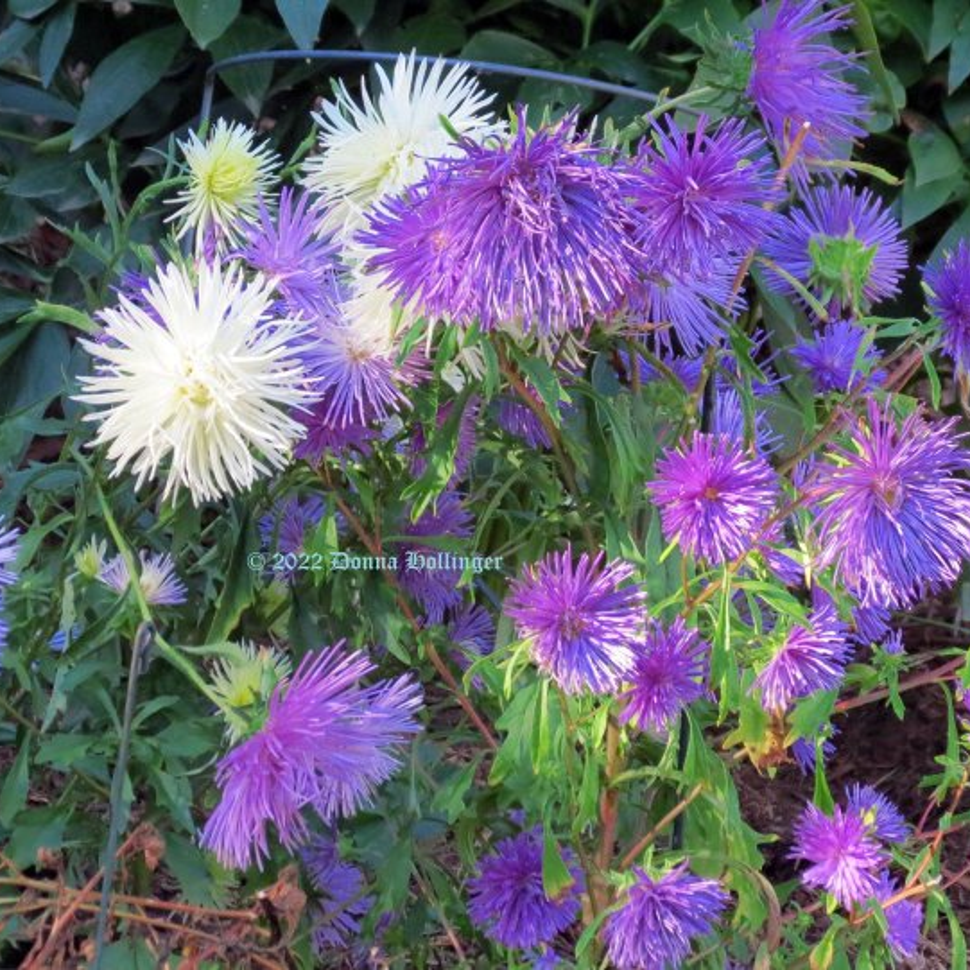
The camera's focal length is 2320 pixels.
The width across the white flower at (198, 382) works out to 0.089 metres.
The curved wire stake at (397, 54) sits 1.101 metres from the camera.
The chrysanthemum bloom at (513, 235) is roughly 0.098 metres across.
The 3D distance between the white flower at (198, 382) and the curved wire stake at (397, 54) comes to 0.286 metres.
